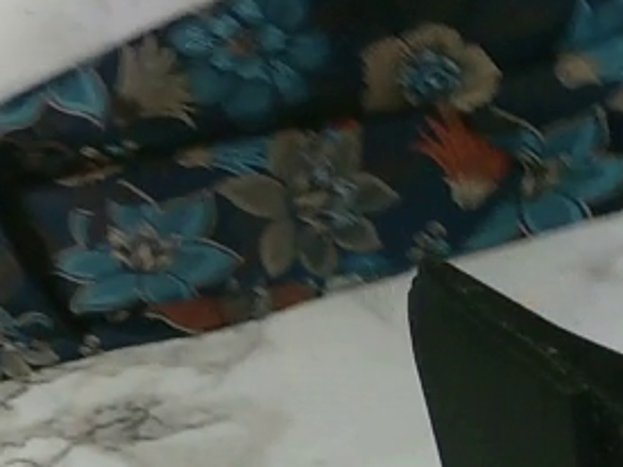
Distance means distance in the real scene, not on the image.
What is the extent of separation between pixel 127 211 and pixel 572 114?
0.298ft

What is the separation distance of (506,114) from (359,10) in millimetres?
34

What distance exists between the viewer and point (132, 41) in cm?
18.0

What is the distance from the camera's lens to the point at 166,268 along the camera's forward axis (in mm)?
191

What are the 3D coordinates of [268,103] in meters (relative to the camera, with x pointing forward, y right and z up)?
(0.183, -0.009, 0.027)

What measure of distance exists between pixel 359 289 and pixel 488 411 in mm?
89

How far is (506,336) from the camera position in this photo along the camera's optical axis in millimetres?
111

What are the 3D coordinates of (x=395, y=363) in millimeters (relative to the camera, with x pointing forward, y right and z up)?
(214, 19, -30)

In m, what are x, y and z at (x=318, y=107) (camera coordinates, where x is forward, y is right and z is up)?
(0.182, 0.001, 0.026)

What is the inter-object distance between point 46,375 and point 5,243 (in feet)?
0.172

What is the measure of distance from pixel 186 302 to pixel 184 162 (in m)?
0.032

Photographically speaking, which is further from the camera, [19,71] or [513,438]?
[19,71]

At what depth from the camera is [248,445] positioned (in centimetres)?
23.2

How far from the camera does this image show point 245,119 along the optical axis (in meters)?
0.185

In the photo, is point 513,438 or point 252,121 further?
point 252,121

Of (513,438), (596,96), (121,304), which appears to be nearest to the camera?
(513,438)

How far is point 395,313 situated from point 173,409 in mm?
64

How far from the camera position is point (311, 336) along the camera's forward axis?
0.699 ft

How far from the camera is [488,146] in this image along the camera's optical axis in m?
0.176

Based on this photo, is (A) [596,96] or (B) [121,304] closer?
(A) [596,96]

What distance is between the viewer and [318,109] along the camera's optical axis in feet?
0.599

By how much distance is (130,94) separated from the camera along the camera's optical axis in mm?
183

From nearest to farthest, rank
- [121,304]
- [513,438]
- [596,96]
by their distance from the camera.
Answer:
[513,438], [596,96], [121,304]
